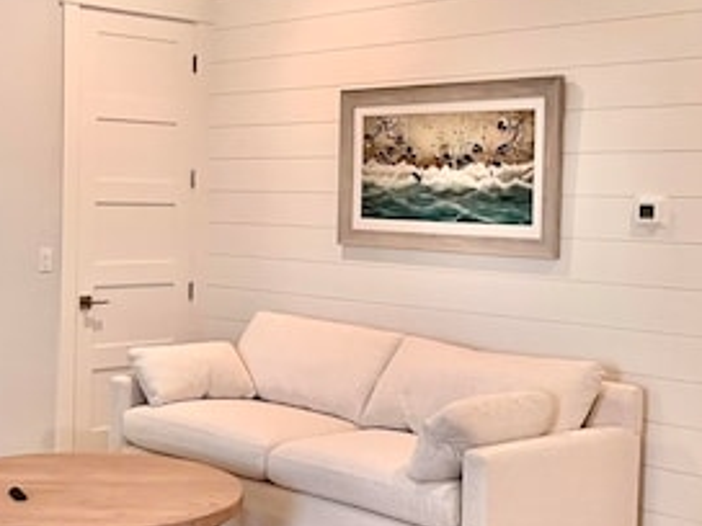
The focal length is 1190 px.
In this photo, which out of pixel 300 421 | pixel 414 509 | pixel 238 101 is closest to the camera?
pixel 414 509

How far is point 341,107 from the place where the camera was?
5.25 metres

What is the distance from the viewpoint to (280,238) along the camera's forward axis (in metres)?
5.57

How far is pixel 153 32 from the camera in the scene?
5.63 metres

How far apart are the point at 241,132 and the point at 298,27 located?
1.97 feet

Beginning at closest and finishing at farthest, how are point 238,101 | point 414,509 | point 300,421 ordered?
point 414,509 < point 300,421 < point 238,101

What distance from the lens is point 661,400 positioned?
14.1 feet

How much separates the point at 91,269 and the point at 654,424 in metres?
2.57

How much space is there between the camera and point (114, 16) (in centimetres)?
546

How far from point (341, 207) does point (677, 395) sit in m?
1.69

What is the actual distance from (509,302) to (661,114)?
92cm

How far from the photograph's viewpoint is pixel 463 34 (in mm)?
4835

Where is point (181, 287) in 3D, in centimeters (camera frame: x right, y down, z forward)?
(-84, 12, 582)

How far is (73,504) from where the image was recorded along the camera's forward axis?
3.46 m

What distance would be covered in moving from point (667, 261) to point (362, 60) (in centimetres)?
165

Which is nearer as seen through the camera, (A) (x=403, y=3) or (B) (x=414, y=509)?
(B) (x=414, y=509)

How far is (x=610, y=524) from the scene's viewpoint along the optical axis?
416cm

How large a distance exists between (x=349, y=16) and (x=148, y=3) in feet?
3.35

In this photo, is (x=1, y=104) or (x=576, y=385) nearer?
(x=576, y=385)

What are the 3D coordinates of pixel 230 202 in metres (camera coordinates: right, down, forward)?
(-0.59, -0.30, 5.79)

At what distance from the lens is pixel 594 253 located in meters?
4.44

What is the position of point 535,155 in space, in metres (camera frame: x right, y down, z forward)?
(0.69, -0.41, 4.58)

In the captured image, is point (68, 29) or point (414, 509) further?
point (68, 29)
